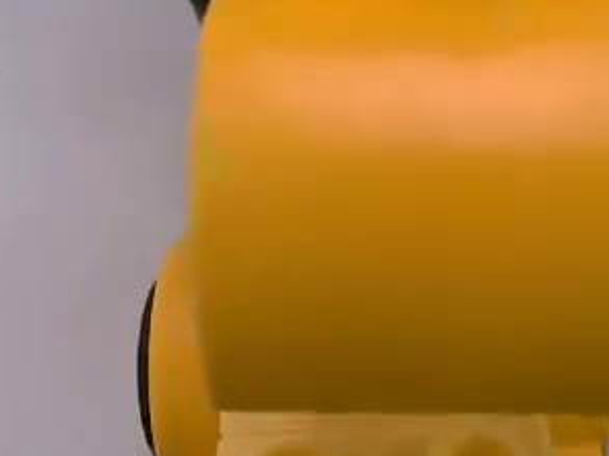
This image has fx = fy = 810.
Please determine how far apart the curved yellow brick at pixel column 455, row 194 and the spot at column 149, row 279 are.
1. 4.2 inches
2. 6.5 inches
3. 2.7 inches
1. 4.2 inches
ok so the spot at column 149, row 279 and the curved yellow brick at pixel column 455, row 194, which one is further away from the camera in this shot
1. the spot at column 149, row 279
2. the curved yellow brick at pixel column 455, row 194
1. the spot at column 149, row 279
Camera-to-spot at column 166, row 112 range?
1. 7.0 inches
2. 25.8 inches
3. 3.6 inches
4. 13.4 inches
1. 7.0 inches
What is the distance between the camera and the spot at column 149, row 178?
1. 3.8 inches
2. 6.5 inches
2. 6.5 inches
